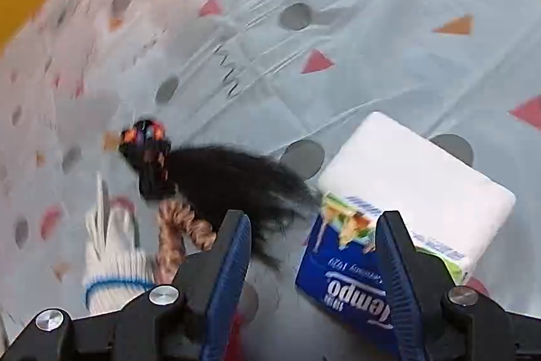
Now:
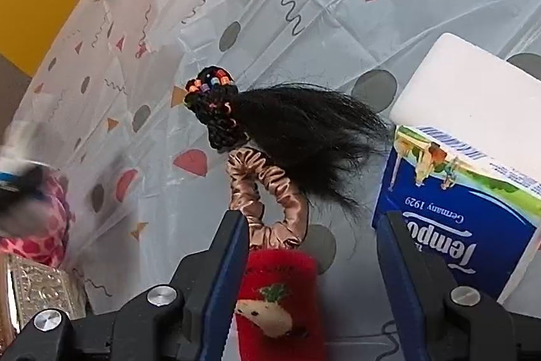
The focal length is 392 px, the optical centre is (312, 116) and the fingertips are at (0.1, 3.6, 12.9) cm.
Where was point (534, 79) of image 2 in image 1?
[454, 158]
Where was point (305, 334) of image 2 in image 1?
out of view
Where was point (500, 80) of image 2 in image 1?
[422, 158]
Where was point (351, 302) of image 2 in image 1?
[273, 354]
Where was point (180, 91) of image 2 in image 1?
[113, 138]
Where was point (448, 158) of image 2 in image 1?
[370, 225]
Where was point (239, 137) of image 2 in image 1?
[169, 191]
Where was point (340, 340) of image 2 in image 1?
out of view
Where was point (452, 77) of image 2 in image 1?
[377, 153]
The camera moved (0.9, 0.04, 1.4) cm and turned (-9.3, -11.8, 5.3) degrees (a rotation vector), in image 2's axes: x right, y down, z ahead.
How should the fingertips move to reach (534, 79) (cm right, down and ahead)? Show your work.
Match in image 1: (454, 158)
Lens distortion: too large to triangulate
Depth by eye ≈ 15.7 cm
Right of the camera ≈ 10.1 cm
Down from the camera ≈ -1.7 cm
From the fingertips = (right, down, depth) − fingertips = (10.1, -1.7, 15.7) − (0.1, 3.6, 12.9) = (10.0, -5.3, 2.8) cm
Is that point where the fingertips would close? no
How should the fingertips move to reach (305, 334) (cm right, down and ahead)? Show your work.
Match in image 1: out of view, so can't triangulate
Depth by eye ≈ 17.4 cm
Right of the camera ≈ -0.4 cm
Down from the camera ≈ 10.9 cm
From the fingertips = (right, down, depth) − fingertips = (-0.4, 10.9, 17.4) − (0.1, 3.6, 12.9) = (-0.5, 7.3, 4.5) cm
Is that point where the fingertips would close? no
